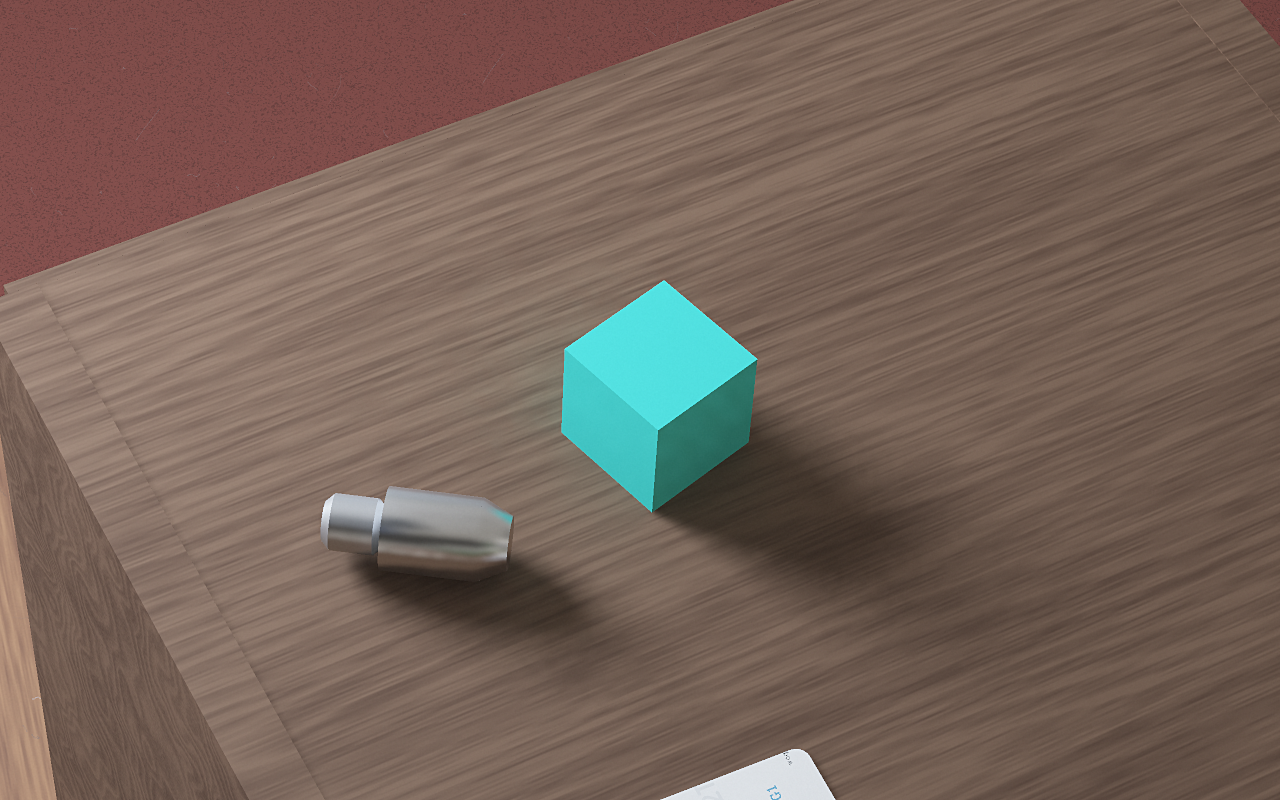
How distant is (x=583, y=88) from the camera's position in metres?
0.94

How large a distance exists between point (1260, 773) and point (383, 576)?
0.20m

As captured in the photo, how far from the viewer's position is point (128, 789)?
3.105 feet

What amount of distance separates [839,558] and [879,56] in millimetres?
160

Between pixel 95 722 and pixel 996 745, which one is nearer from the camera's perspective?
pixel 996 745

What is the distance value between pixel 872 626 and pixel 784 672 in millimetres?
24

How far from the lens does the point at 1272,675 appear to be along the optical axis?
2.754 ft

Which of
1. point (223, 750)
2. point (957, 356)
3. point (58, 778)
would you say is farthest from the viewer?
point (58, 778)

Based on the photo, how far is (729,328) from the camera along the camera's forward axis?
2.938 feet

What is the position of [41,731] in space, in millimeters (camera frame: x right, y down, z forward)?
(-181, 100, 1120)

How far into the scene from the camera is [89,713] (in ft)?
3.15

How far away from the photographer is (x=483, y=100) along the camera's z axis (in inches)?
85.45

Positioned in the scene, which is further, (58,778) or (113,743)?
(58,778)

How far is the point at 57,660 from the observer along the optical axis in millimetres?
975

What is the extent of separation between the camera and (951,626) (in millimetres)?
844

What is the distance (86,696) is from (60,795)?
0.364 feet

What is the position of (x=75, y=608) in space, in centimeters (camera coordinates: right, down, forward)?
(-14.1, 5.2, 92.1)
